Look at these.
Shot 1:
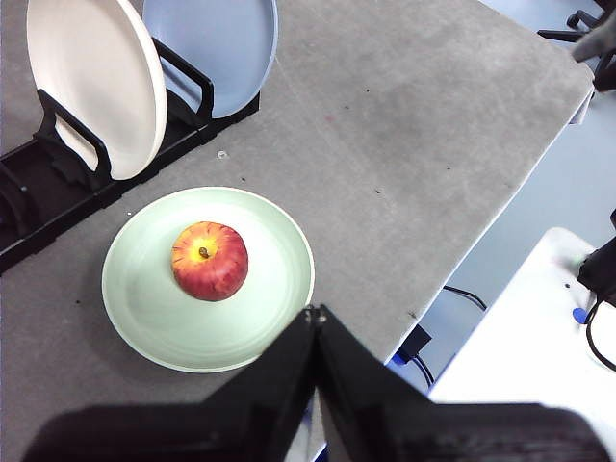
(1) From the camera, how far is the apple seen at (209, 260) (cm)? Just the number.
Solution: 39
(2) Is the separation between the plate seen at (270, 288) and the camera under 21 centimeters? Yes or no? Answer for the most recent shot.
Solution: no
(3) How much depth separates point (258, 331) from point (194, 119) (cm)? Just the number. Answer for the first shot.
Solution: 10
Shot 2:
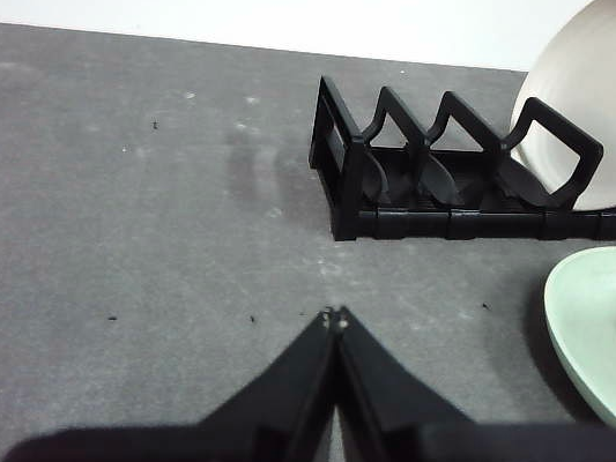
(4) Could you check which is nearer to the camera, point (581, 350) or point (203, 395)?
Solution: point (203, 395)
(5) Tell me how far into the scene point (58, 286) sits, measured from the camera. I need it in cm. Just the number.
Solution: 30
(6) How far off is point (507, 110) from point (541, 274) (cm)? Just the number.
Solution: 34
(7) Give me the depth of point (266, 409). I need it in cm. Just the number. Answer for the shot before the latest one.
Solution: 7
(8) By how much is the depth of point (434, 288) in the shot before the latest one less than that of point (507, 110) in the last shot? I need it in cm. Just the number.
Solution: 16
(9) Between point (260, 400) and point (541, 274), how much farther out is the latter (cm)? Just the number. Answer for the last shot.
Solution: 27
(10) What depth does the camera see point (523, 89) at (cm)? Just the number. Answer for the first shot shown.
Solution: 69
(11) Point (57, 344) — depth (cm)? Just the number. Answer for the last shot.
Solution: 26
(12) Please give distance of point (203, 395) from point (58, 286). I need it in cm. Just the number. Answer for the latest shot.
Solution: 11
